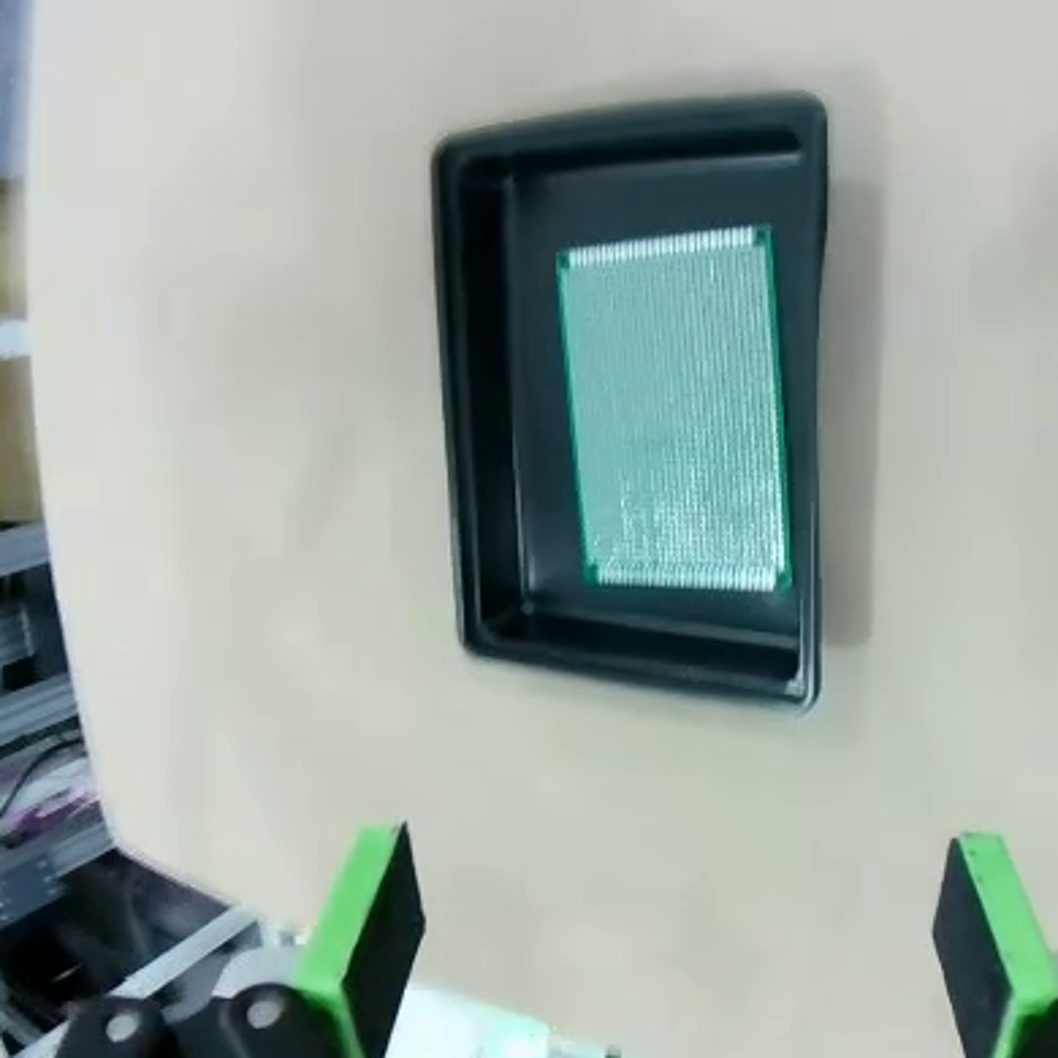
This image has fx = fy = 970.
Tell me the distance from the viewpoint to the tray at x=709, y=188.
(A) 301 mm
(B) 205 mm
(A)

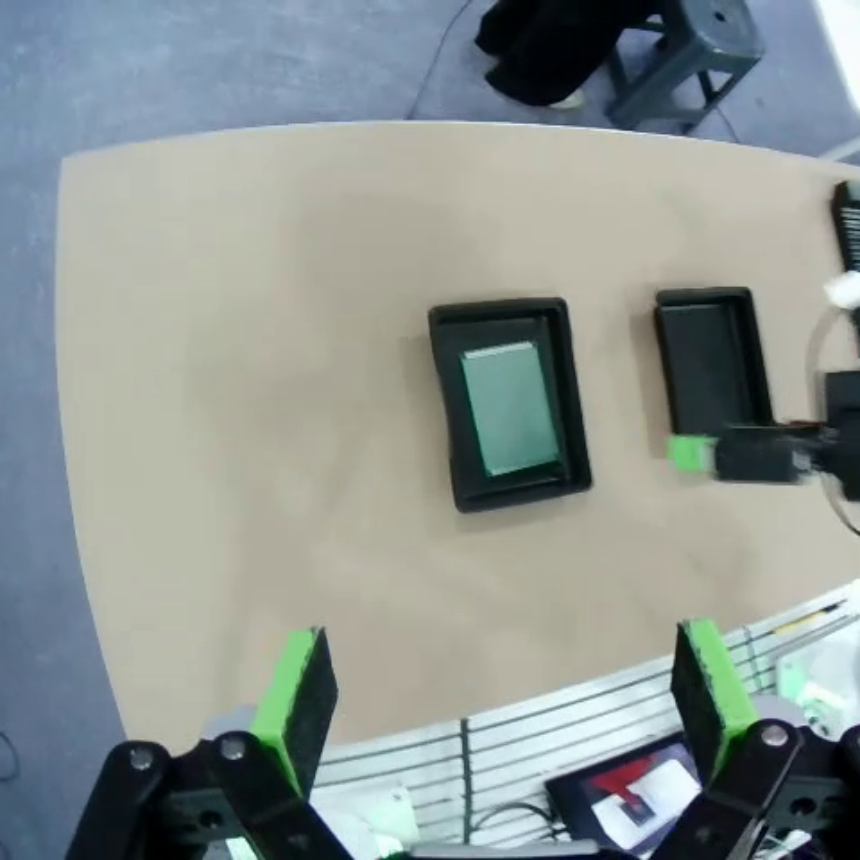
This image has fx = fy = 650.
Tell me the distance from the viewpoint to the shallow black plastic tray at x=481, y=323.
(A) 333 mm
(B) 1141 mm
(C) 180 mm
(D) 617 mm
(D)

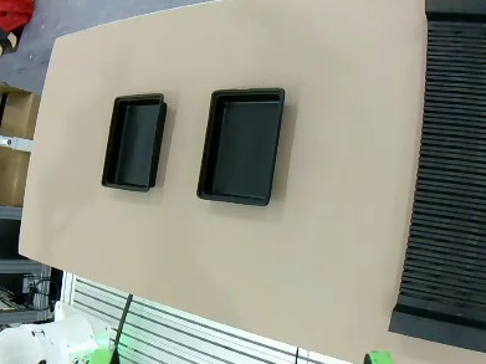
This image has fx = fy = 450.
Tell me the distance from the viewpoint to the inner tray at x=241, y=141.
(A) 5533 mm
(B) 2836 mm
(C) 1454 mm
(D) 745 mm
(D)

